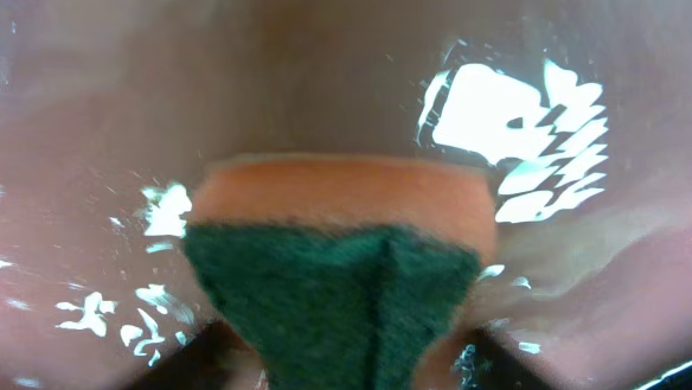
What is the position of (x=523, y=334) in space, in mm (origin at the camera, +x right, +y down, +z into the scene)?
(44, 34, 94)

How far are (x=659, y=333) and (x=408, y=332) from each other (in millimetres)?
67

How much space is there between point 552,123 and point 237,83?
0.060 metres

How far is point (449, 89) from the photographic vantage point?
7.1 centimetres

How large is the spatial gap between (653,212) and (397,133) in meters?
0.059

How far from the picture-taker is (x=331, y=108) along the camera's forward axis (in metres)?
0.071

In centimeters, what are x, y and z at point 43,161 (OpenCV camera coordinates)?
(-6.0, -0.7, 7.6)

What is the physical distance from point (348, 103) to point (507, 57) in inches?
1.17

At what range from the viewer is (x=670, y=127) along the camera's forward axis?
75 millimetres

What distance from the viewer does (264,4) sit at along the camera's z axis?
0.065 metres

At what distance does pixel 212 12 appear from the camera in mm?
66

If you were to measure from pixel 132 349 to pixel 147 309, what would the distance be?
14mm

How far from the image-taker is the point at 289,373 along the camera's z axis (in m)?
0.081

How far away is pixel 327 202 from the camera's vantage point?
68mm

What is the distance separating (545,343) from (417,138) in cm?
6.4

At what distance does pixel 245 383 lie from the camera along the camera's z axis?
8.3cm

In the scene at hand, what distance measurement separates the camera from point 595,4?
66 millimetres

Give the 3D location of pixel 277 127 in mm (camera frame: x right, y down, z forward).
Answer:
(-13, -13, 73)
